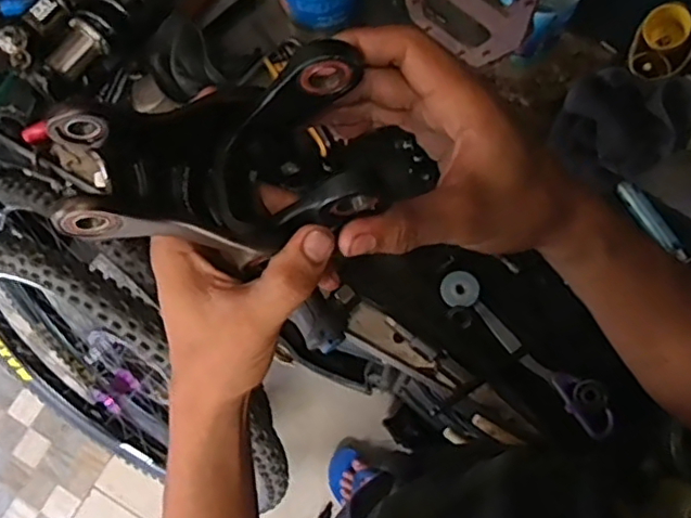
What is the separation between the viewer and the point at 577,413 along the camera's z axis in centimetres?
59.4

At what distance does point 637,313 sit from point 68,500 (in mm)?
1396

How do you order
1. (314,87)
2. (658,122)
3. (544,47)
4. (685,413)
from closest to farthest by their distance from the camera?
(314,87)
(685,413)
(658,122)
(544,47)

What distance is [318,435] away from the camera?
1459mm

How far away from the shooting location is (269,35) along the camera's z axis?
0.728 m

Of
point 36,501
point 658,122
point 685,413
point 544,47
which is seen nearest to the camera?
point 685,413

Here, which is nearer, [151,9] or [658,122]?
[658,122]

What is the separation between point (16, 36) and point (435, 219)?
22.07 inches

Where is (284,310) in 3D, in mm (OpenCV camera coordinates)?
(-28, 24, 294)

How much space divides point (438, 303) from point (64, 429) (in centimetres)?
116.1

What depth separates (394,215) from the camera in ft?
0.973

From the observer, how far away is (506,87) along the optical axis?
691 millimetres

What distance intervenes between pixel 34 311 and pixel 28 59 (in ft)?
2.701

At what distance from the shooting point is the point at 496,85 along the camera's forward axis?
700 mm

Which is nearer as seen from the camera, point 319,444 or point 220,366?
point 220,366

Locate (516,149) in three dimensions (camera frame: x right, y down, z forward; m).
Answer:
(0.082, -0.052, 0.306)

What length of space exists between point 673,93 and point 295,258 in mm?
460

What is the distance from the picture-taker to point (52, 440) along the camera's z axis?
1.453m

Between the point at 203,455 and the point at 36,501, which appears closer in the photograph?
the point at 203,455

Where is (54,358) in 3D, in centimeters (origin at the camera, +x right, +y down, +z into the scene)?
(-62.0, 21.2, 137.4)

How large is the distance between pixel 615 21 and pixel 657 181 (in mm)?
176

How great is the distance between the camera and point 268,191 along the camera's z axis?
1.181 ft

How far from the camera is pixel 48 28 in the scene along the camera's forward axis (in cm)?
67.1
